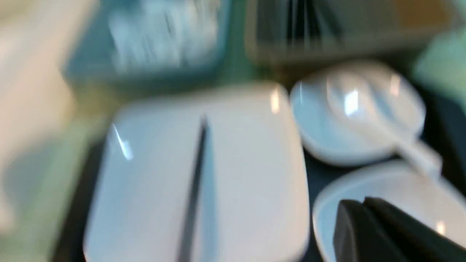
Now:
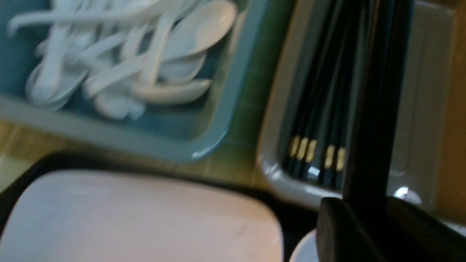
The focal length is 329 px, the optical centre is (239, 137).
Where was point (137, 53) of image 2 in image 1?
out of view
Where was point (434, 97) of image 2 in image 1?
out of view
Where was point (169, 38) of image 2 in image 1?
out of view
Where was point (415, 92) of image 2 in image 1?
out of view
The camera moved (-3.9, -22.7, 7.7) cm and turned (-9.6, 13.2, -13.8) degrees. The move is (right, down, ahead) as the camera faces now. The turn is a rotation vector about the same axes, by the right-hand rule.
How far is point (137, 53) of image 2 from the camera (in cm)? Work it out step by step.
In image 1: out of view, so can't triangulate
Depth by eye ≈ 31.8 cm
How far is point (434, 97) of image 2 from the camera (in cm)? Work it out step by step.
In image 1: out of view, so can't triangulate
Depth by eye ≈ 36.3 cm
